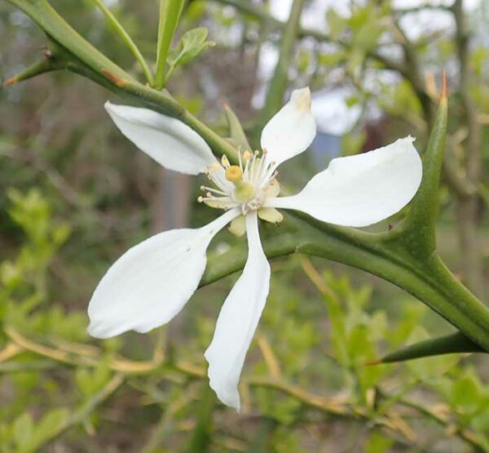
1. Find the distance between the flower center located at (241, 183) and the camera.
5.5 in.
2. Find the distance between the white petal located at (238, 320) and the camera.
4.9 in.
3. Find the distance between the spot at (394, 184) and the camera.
4.8 in.
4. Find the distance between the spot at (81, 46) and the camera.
4.9 in.
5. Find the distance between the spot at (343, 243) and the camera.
4.8 in.
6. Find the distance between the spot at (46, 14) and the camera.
5.0 in.
